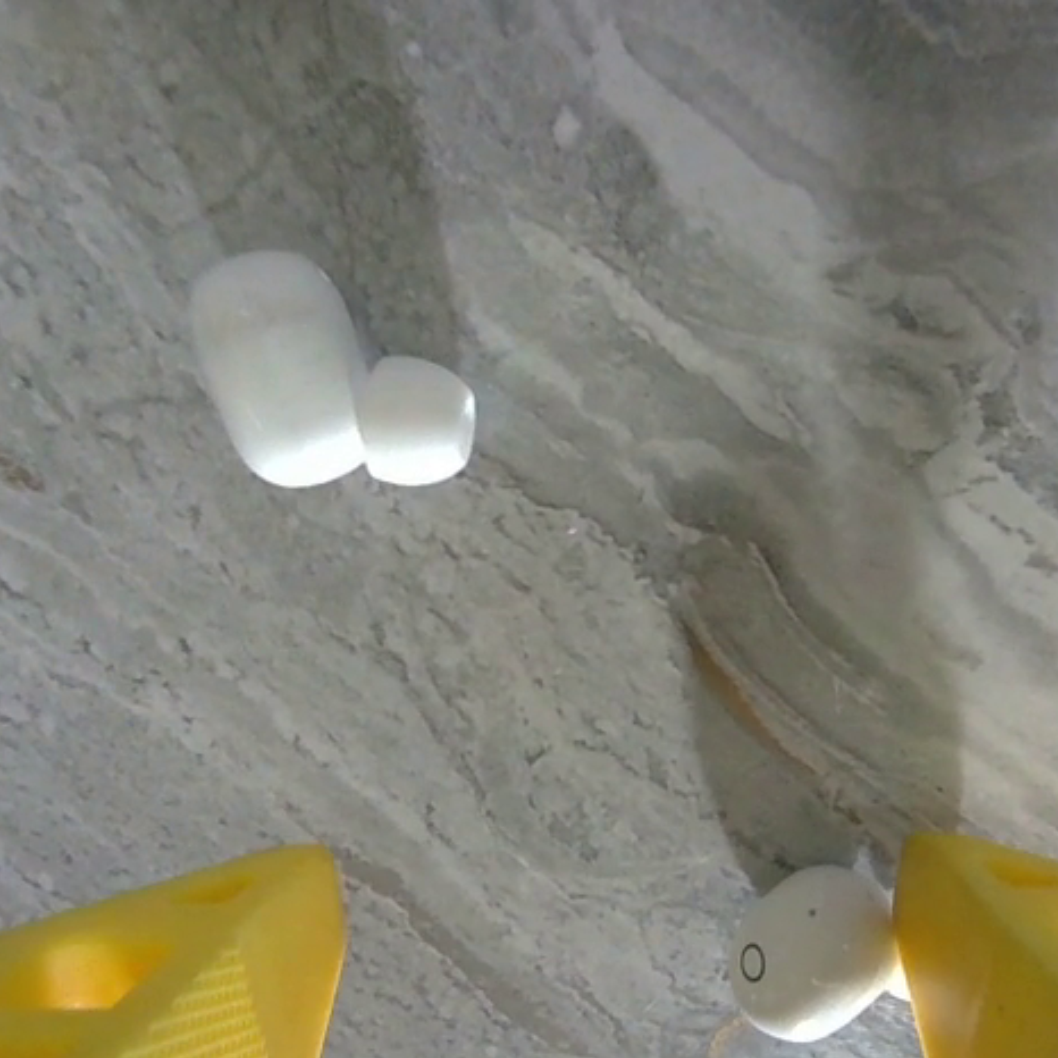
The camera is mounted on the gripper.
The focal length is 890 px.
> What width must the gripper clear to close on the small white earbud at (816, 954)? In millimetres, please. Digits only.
21
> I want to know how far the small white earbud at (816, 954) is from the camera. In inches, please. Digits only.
3.8
